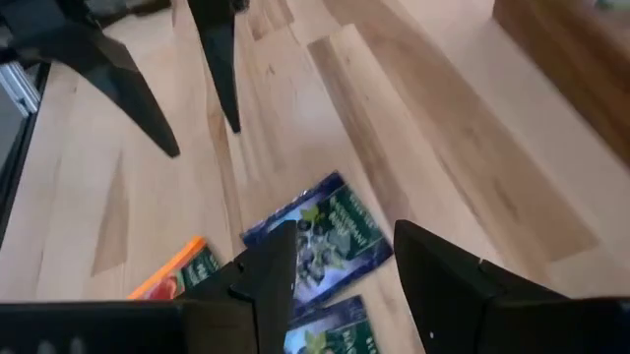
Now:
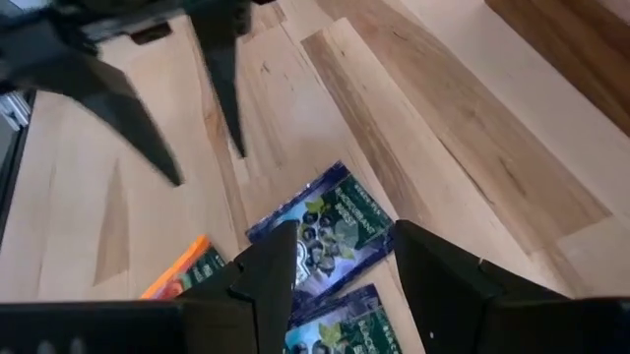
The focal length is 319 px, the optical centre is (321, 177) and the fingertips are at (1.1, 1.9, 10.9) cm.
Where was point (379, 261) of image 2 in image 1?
[368, 273]
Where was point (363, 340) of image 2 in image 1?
[347, 350]
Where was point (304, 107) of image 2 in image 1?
[306, 113]
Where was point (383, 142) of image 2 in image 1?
[381, 154]
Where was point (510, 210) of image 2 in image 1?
[499, 231]
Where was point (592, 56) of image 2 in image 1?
[592, 84]
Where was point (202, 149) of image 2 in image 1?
[203, 147]
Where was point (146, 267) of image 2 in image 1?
[143, 261]
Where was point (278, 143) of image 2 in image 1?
[278, 147]
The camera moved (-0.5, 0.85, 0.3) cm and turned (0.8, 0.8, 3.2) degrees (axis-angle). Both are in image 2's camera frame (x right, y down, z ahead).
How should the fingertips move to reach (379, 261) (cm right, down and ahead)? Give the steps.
Same point in image 1: (368, 273)
Lens distortion: small
Corrected for the turn = (368, 273) rotated by (-0.8, -0.8, -3.2) degrees = (369, 275)
Shift in y = 275 - 261 = 14 px
Pixels from centre = 275 - 177 = 98 px
Depth = (focal length · move down - pixels from centre · move ahead) / shift = (319 · 0.85 - 98 · 0.3) / 14 = (271.15 - 29.4) / 14 = 241.75 / 14 = 17.3 cm
Right of the camera = (x - centre x) · depth / focal length = (379 - 321) · 17.3 / 319 = 3.1 cm
Down from the camera = (y - centre y) · depth / focal length = (261 - 177) · 17.3 / 319 = 4.6 cm
From the fingertips = (right, down, depth) - fingertips = (3.1, 4.6, 17.3) - (1.1, 1.9, 10.9) = (2.0, 2.7, 6.4) cm
Would the fingertips close on that exact spot? no
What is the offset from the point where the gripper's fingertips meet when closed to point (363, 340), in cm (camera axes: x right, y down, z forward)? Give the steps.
Same point in image 1: (347, 350)
Lens distortion: small
Corrected for the turn = (347, 350) rotated by (-0.8, -0.8, -3.2) degrees = (353, 354)
Shift in y = 354 - 340 = 14 px
Pixels from centre = 354 - 177 = 177 px
Depth = (focal length · move down - pixels from centre · move ahead) / shift = (319 · 0.85 - 177 · 0.3) / 14 = (271.15 - 53.1) / 14 = 218.05 / 14 = 15.6 cm
Right of the camera = (x - centre x) · depth / focal length = (363 - 321) · 15.6 / 319 = 2.1 cm
Down from the camera = (y - centre y) · depth / focal length = (340 - 177) · 15.6 / 319 = 8.0 cm
From the fingertips = (right, down, depth) - fingertips = (2.1, 8.0, 15.6) - (1.1, 1.9, 10.9) = (1.0, 6.1, 4.7) cm
Would the fingertips close on that exact spot? no
